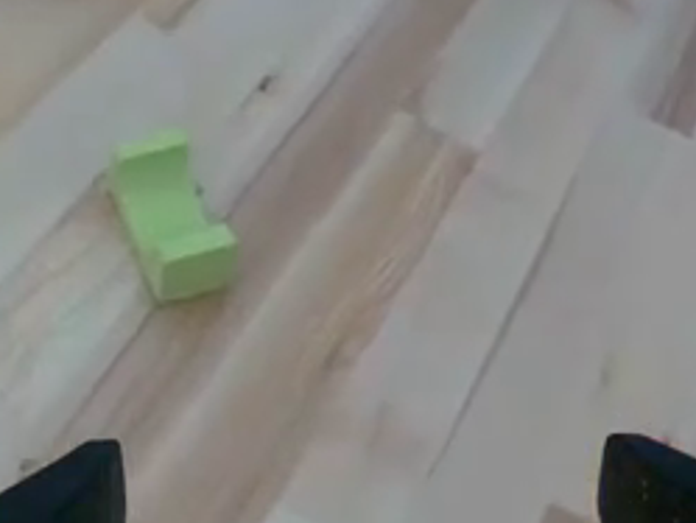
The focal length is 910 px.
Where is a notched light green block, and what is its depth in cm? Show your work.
Position in the image: (169, 222)
Edge pixels: (145, 140), (202, 294)
Size in the image = sqrt((202 - 145)^2 + (294 - 140)^2) = 164 px
Real size ≈ 6.4 cm
Distance from the camera = focal length * real size / size in the image = 910 * 6.4 / 164 = 35.5 cm
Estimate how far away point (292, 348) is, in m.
0.35
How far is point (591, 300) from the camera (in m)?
0.39
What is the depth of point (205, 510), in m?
0.31
